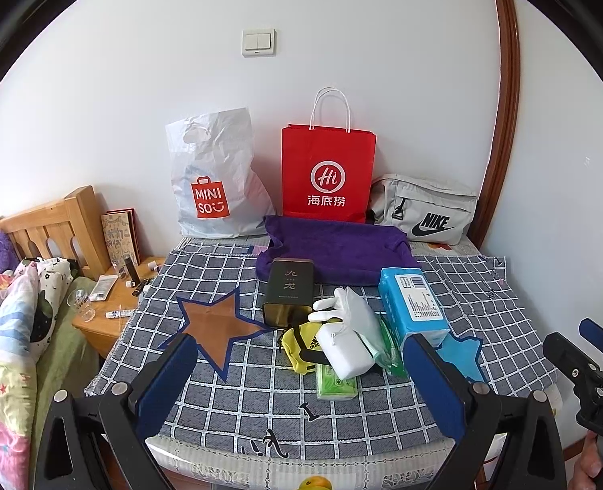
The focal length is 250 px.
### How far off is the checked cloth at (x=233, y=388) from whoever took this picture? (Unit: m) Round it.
0.30 meters

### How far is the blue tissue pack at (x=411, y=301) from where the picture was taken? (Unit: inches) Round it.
15 inches

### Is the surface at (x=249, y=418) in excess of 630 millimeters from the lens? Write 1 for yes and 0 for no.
0

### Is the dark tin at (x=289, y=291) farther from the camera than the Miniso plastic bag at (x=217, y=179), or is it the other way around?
the Miniso plastic bag

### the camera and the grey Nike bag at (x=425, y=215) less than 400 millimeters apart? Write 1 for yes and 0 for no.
0

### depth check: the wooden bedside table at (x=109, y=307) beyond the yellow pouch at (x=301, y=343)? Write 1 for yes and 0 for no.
1

